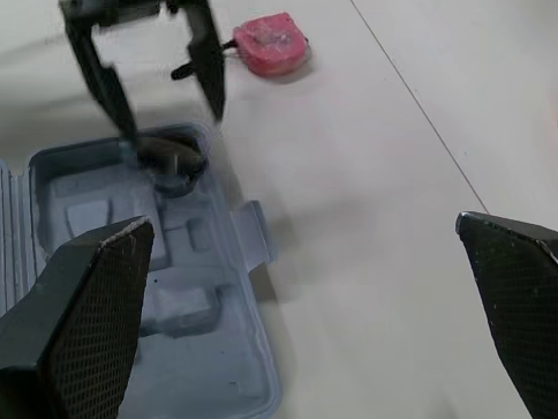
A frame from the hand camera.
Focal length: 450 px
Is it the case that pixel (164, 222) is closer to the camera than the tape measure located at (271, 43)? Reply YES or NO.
YES.
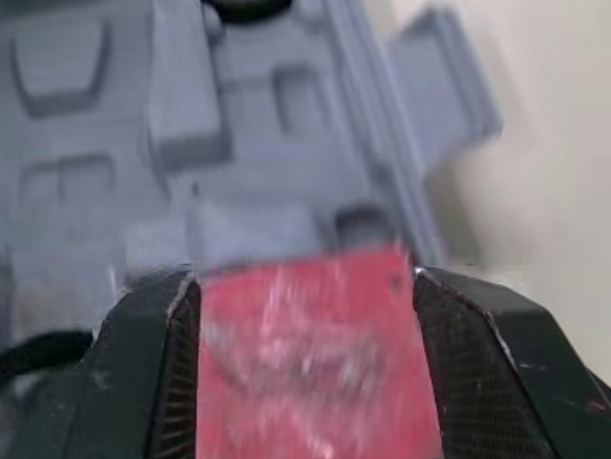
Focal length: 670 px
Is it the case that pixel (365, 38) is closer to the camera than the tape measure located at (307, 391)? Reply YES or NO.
NO.
